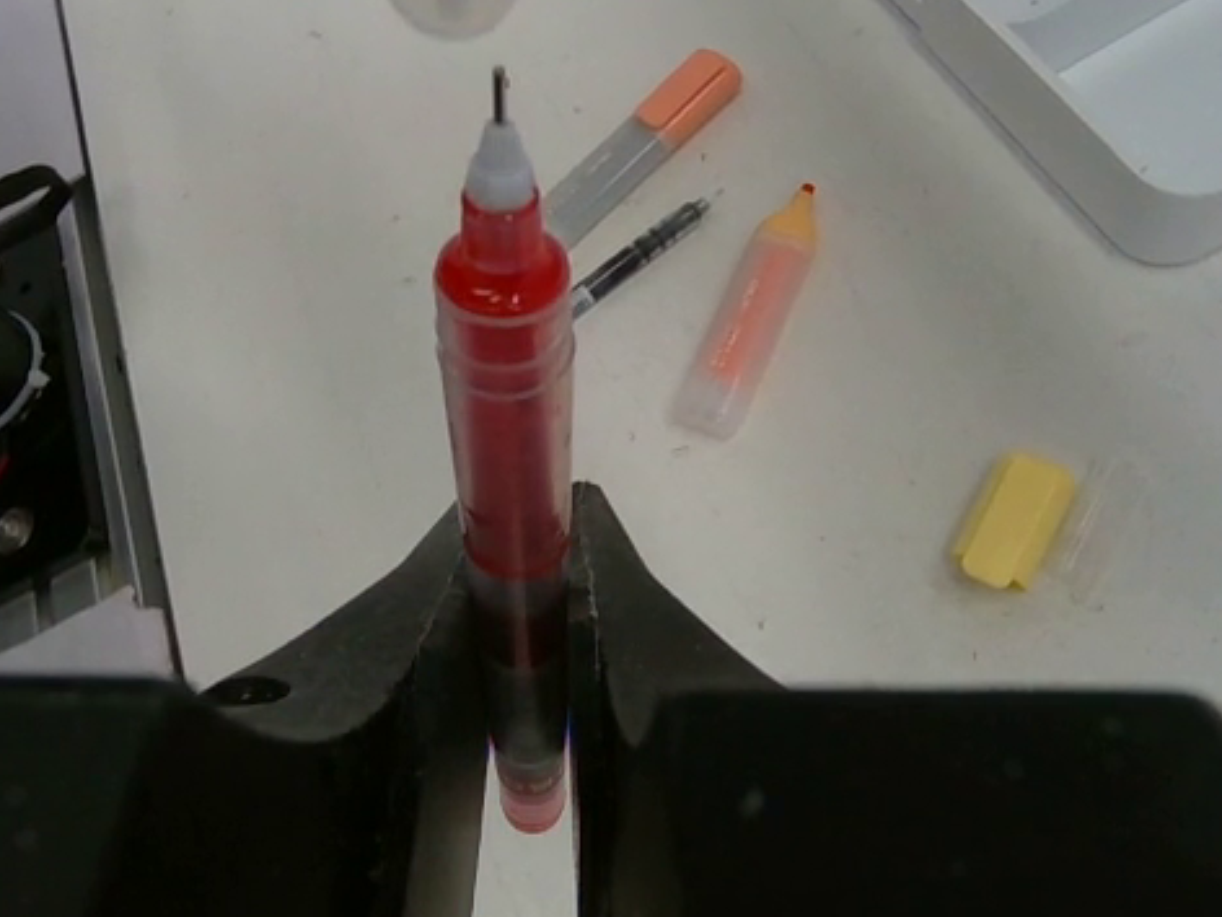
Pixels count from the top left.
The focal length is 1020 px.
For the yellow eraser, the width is 2.3 centimetres.
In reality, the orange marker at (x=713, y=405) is 2.3 centimetres wide.
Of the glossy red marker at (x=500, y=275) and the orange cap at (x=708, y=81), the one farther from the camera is the orange cap.
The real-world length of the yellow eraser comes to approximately 4.3 centimetres.
